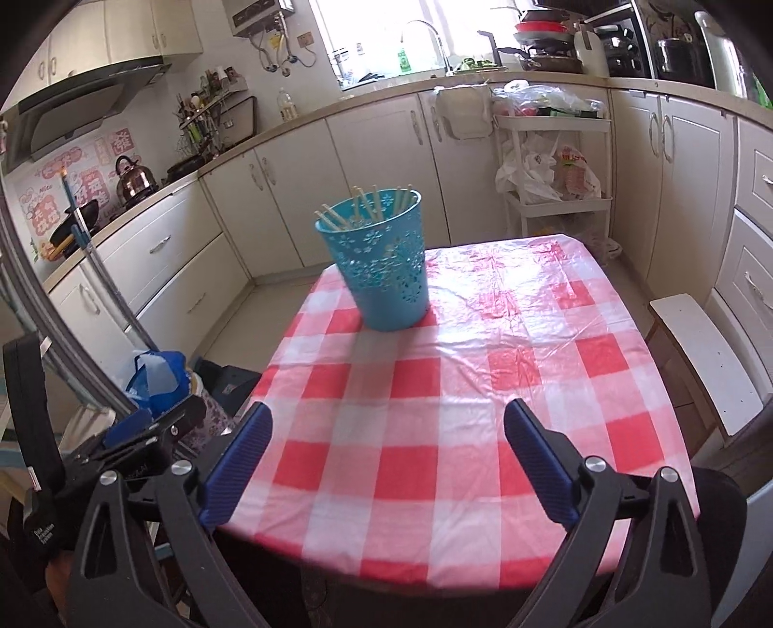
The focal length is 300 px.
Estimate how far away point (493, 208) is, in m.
1.074
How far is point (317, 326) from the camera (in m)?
0.448
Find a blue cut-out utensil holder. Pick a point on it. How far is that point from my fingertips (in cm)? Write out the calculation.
Where the fingertips would meet: at (391, 405), depth ≈ 12.9 cm
Blue cut-out utensil holder: at (379, 260), depth ≈ 32.1 cm
Ahead = object depth − fingertip depth = 32.1 − 12.9 = 19.2 cm
Right of the fingertips ≈ -1.1 cm
Down from the fingertips ≈ -10.5 cm
Distance = √(ahead² + right² + down²) = √(19.2² + (-1.1)² + (-10.5)²) = 21.9 cm
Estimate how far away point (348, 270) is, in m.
0.343
